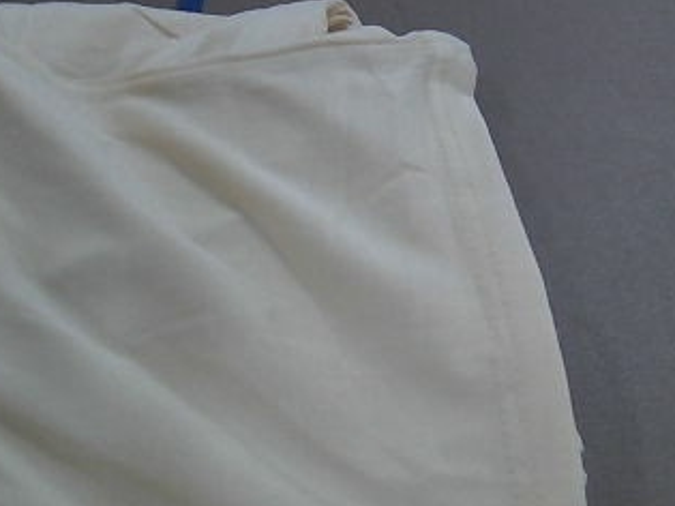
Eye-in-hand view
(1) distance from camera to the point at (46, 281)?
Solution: The camera is 32.2 centimetres from the point at (46, 281).
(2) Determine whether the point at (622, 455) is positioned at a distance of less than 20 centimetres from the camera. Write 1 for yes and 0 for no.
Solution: 0
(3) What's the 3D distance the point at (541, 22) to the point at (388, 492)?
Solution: Around 19.6 centimetres, point to point.
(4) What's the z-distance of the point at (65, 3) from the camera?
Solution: Depth: 39.4 centimetres.
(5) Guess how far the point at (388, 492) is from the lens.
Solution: Approximately 28.5 centimetres.
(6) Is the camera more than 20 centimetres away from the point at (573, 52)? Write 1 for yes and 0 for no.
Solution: 1
